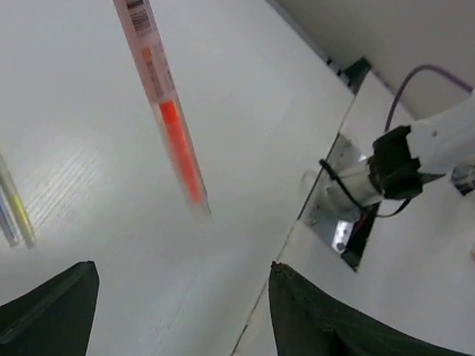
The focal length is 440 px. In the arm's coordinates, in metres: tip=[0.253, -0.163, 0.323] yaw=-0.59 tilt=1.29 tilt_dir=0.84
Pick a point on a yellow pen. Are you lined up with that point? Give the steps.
Yellow pen: at (22, 221)
Spot straight below the gripper: (39, 351)
Error right in the picture ≈ -0.033 m
Error up in the picture ≈ 0.125 m
Picture right, in the arm's axes = (cos(yaw), sin(yaw)) = (cos(-0.59), sin(-0.59)) = (0.831, -0.556)
Picture up, in the arm's axes = (-sin(yaw), cos(yaw)) = (0.556, 0.831)
Move = error right × picture right + error up × picture up = -0.033 × (0.831, -0.556) + 0.125 × (0.556, 0.831) = (0.042, 0.122) m
Target = tip + move = (0.253, -0.163) + (0.042, 0.122) = (0.295, -0.041) m
Distance to move = √(0.042² + 0.122²) = 0.129 m
Lined up (within 0.02 m)? 0.129 ≥ 0.02, so no
